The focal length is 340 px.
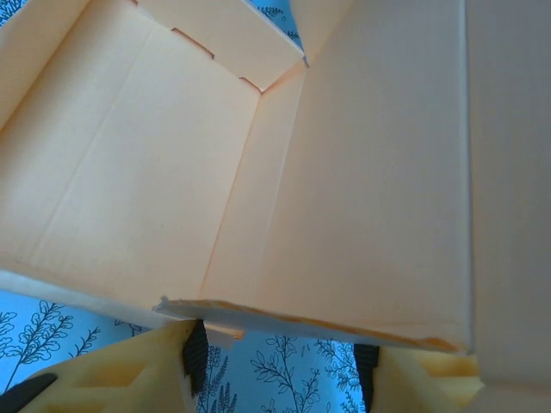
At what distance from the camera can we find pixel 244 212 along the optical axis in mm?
169

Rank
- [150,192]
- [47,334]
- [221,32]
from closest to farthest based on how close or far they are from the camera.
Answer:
[47,334]
[150,192]
[221,32]

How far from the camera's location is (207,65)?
193mm

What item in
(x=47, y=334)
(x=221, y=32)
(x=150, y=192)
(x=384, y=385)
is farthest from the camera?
(x=221, y=32)

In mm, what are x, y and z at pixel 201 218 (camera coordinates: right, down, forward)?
(-39, 6, 172)

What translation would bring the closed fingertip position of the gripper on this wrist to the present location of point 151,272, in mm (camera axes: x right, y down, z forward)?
(-58, -6, 58)

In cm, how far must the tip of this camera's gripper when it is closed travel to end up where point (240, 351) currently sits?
8.8

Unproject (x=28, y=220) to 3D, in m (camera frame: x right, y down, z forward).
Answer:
(-0.096, 0.006, 0.127)

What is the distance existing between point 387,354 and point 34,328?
4.93 inches

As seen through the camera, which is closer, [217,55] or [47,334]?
[47,334]

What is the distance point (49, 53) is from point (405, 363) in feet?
0.566

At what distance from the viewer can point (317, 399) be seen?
192mm

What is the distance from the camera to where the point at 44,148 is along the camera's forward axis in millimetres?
135

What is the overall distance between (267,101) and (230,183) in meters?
0.055

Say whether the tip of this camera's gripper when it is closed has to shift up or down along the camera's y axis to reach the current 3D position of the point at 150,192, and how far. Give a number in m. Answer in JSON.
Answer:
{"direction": "up", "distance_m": 0.042}

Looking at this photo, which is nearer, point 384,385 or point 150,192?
point 384,385

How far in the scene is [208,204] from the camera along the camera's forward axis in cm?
17.6

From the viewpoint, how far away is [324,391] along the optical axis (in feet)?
0.645

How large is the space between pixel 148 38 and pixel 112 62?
0.026 meters

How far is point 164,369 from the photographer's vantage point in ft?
0.208

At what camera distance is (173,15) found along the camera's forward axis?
0.176m

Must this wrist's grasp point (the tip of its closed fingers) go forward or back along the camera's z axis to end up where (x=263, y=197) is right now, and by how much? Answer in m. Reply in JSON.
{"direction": "forward", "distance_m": 0.069}

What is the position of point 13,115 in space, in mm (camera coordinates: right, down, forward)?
(-105, -36, 131)

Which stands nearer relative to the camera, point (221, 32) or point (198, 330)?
point (198, 330)

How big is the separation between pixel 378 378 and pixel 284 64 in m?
0.167

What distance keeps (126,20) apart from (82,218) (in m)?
0.104

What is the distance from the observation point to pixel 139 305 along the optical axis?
14.6 cm
